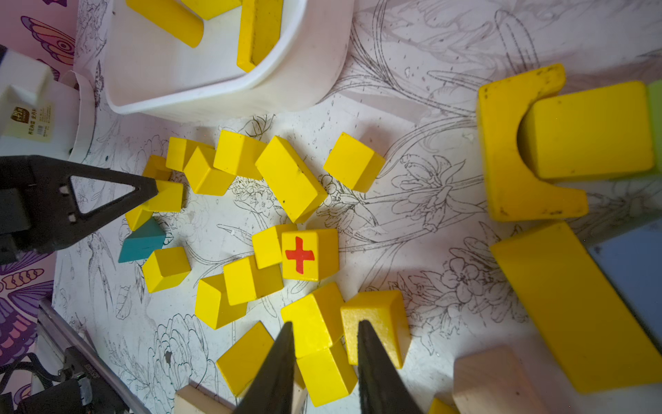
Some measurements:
Horizontally, the red cross is offset from the gripper to the left.
Horizontally, the yellow cube at [300, 193] is offset from the gripper to the left.
Horizontally, the yellow block at [596, 339] is offset from the gripper to the right.
The fingertips would draw level with the yellow cube at [300, 193] after a forward move of nine centimetres.
From where the picture was taken, the red cross is about fifteen centimetres away.
